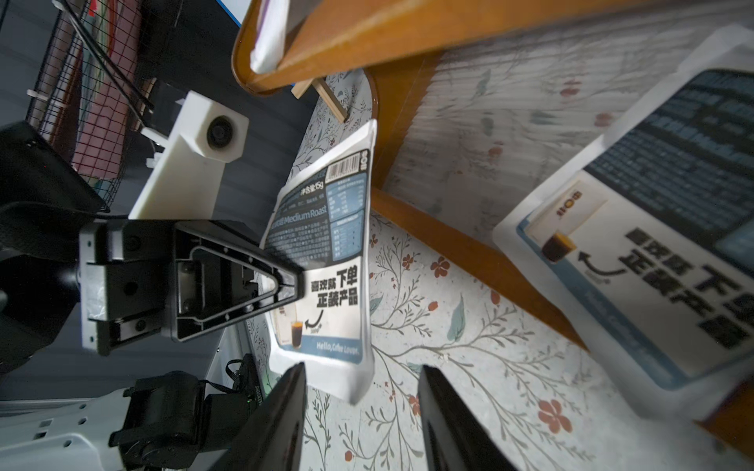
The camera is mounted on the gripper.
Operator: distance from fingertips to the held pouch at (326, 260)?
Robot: About 56 millimetres
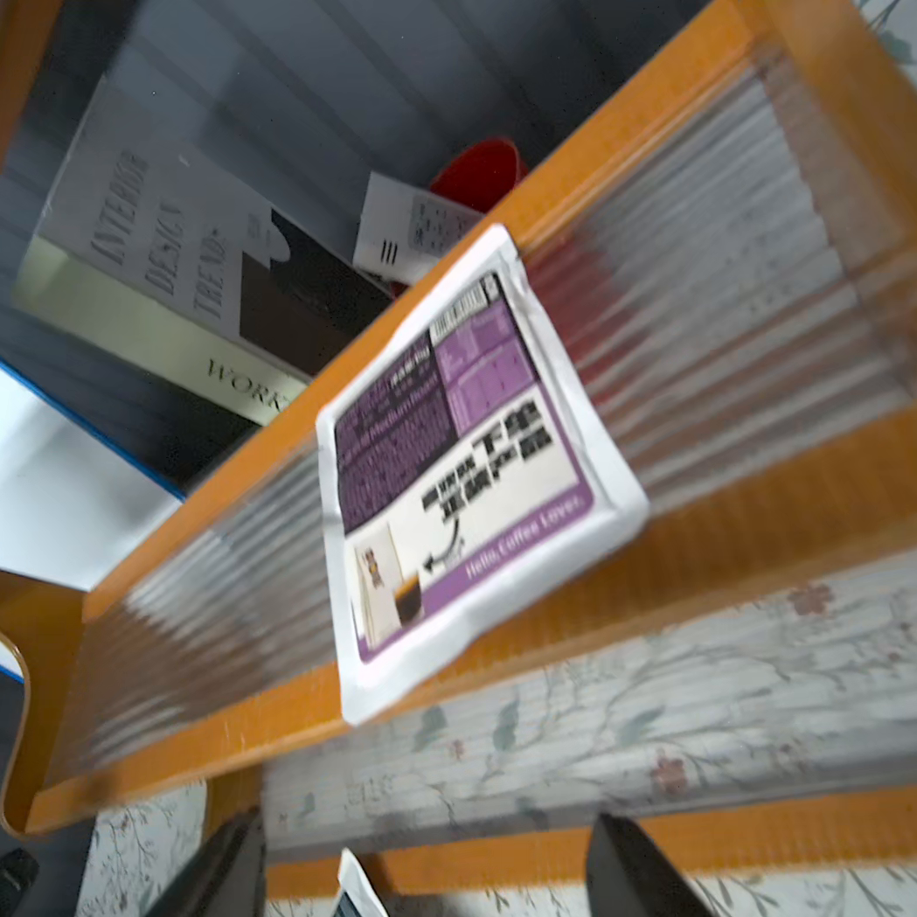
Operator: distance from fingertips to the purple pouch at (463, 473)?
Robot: About 94 millimetres
